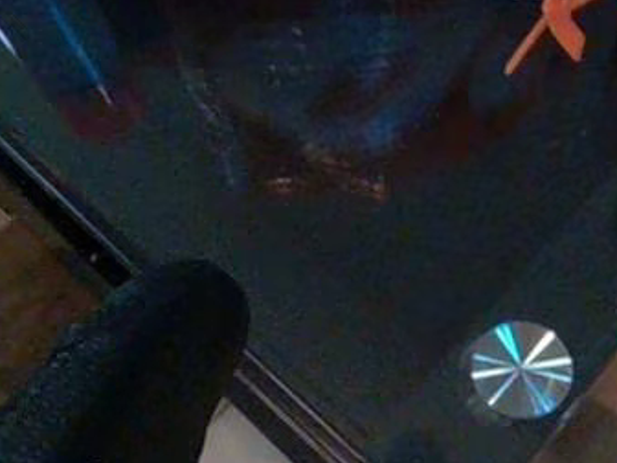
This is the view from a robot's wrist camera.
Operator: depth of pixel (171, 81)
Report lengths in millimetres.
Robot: ~276 mm.
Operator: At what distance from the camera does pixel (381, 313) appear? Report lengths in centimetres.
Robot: ~21.8 cm.
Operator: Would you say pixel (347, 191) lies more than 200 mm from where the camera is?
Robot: Yes.
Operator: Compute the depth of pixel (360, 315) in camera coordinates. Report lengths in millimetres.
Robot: ~220 mm.
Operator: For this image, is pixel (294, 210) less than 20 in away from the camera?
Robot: Yes.
